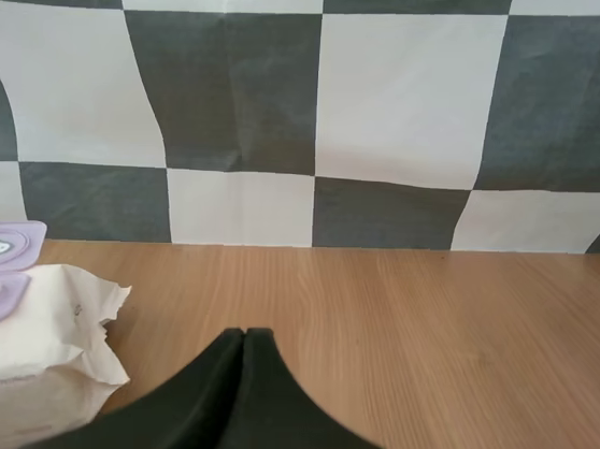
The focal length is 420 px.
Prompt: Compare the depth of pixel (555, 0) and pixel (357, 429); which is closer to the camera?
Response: Pixel (357, 429)

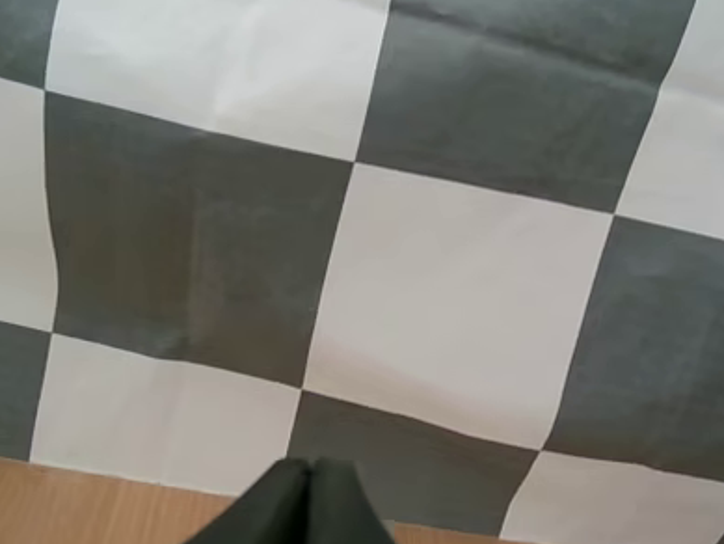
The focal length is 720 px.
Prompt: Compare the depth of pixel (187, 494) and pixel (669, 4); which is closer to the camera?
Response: Pixel (669, 4)

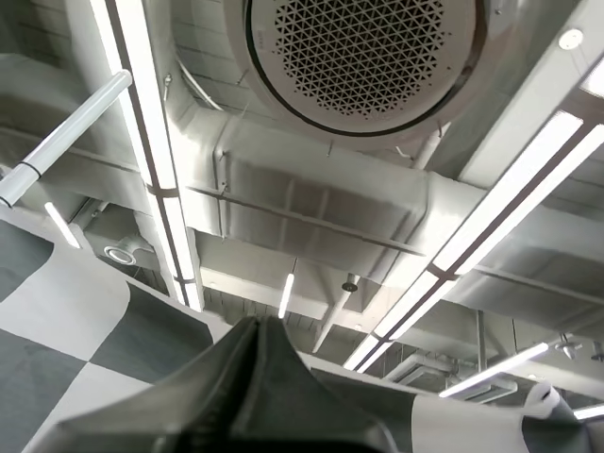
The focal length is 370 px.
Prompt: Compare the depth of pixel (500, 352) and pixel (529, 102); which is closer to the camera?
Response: Pixel (529, 102)

